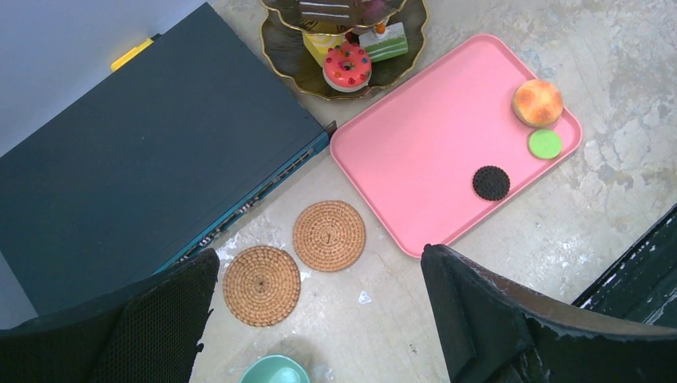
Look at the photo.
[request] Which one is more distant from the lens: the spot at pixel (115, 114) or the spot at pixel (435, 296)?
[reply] The spot at pixel (115, 114)
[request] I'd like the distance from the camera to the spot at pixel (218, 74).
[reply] 49 cm
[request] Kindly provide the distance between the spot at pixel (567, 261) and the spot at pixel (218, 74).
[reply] 54 cm
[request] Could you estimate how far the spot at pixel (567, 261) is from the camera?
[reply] 45 cm
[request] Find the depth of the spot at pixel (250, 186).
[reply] 46 cm
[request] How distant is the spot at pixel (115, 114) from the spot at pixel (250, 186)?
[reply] 23 cm
